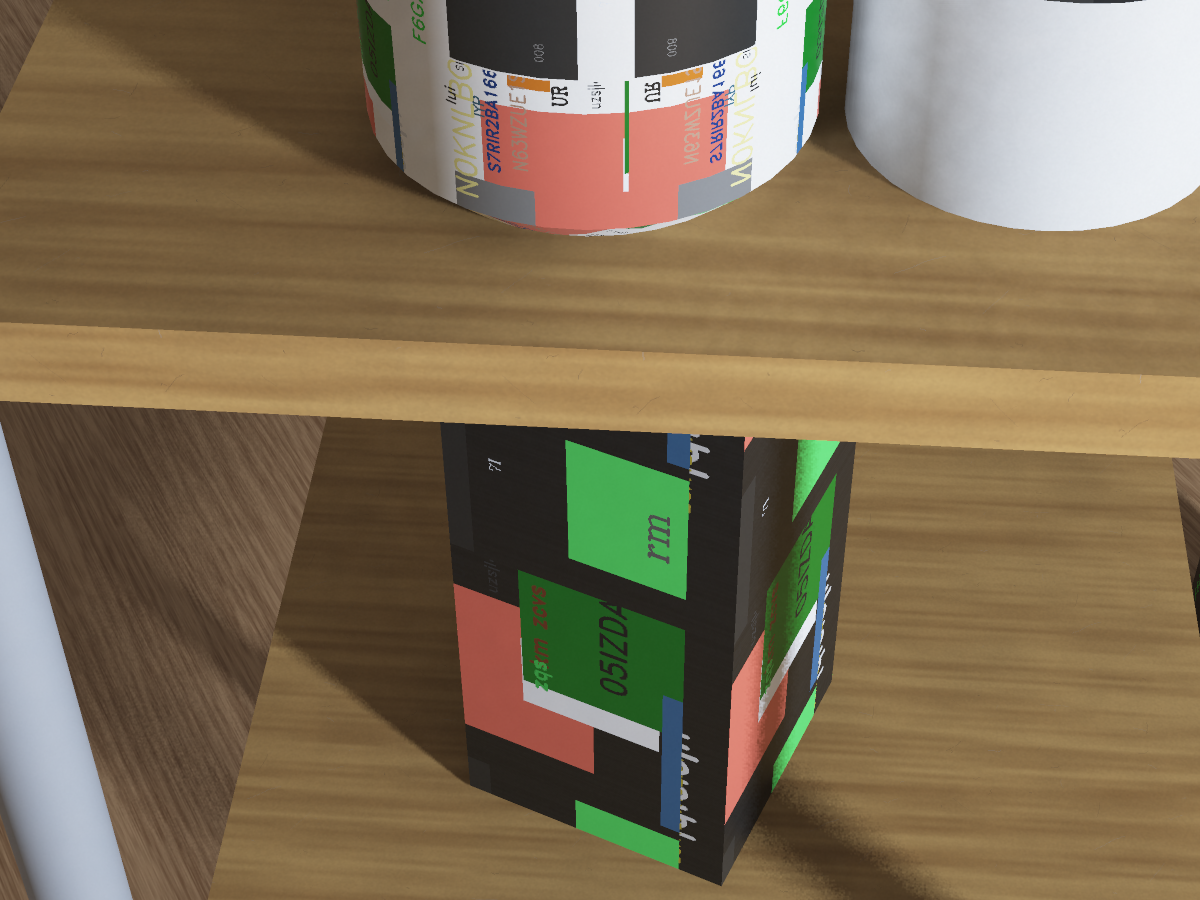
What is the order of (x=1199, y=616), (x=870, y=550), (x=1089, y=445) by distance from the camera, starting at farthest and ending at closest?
1. (x=1199, y=616)
2. (x=870, y=550)
3. (x=1089, y=445)

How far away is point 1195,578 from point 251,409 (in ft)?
2.224

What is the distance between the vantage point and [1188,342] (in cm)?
30.9

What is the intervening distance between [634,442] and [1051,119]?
0.142 m

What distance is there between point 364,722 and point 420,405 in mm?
256

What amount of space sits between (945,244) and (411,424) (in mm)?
335

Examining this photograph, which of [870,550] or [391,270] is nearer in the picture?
[391,270]

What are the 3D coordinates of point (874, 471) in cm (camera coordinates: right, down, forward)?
(7.9, 0.6, 62.6)

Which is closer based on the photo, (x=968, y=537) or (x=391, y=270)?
(x=391, y=270)

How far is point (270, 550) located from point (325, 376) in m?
0.644

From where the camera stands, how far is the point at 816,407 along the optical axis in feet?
1.030

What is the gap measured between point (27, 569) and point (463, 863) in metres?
0.207

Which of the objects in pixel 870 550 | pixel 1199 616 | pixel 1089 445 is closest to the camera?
pixel 1089 445

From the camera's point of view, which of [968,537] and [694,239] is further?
[968,537]

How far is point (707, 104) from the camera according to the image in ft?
1.013

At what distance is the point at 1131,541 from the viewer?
0.605m

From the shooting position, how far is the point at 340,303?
31.7 cm

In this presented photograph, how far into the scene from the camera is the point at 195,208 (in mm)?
334

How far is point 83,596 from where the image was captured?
93.2 cm

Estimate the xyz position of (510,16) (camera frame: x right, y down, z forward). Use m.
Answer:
(-0.012, -0.059, 0.296)

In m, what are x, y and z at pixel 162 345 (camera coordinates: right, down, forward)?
(-0.064, -0.015, 0.316)

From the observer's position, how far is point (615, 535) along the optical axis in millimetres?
456

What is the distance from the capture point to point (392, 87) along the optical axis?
32.0 centimetres
